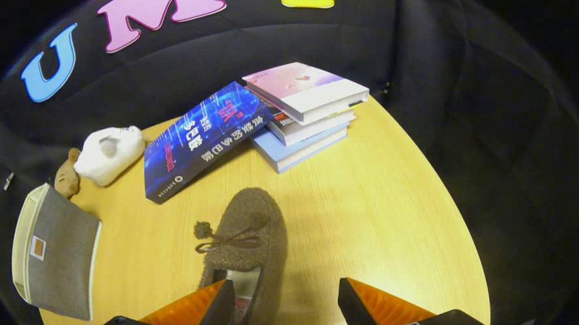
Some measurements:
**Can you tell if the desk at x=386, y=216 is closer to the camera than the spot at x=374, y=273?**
nope

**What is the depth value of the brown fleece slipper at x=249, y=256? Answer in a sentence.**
From the viewpoint of this photo, the brown fleece slipper at x=249, y=256 is 19.2 cm away.

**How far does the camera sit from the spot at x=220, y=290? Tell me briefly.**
The camera depth at the spot at x=220, y=290 is 10.9 cm.

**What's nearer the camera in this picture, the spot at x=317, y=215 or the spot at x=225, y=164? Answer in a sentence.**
Checking the spot at x=317, y=215 against the spot at x=225, y=164, the one with less depth is the spot at x=317, y=215.

